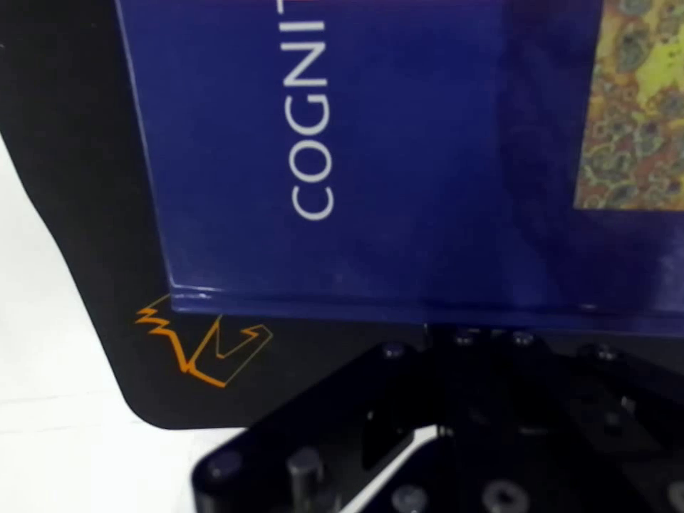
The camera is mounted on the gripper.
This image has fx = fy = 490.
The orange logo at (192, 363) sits 20 centimeters from the camera.
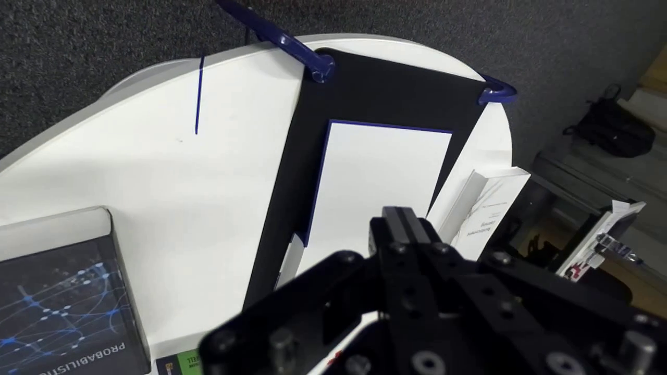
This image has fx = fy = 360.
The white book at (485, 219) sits 80 centimeters from the camera.
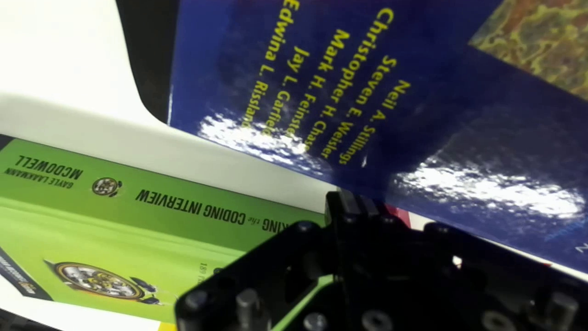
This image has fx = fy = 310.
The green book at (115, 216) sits 19 centimeters from the camera.
